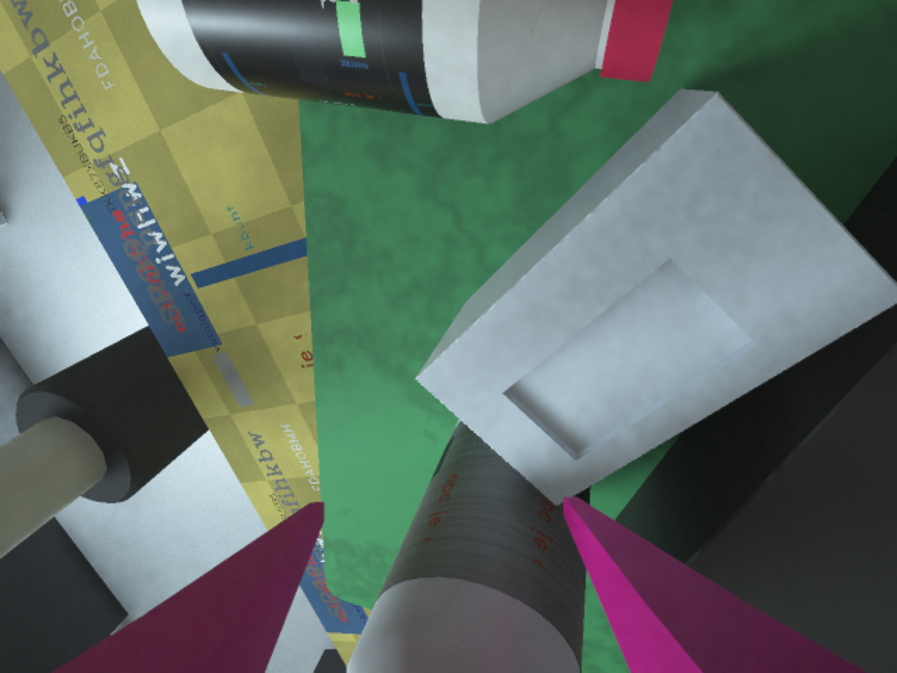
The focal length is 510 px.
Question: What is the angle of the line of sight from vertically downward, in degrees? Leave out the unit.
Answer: 31

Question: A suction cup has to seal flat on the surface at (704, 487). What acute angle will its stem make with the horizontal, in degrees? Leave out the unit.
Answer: 0

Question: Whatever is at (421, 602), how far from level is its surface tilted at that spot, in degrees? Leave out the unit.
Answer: 90

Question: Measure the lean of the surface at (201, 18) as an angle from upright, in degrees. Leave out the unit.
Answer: 68

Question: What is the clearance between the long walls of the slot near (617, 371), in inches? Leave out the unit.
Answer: 1.2

